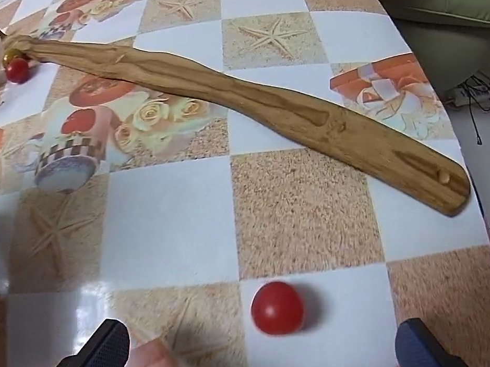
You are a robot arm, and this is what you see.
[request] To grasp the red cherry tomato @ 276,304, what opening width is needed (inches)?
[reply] About 0.8 in across.
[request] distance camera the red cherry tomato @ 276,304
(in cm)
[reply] Around 11.8 cm.
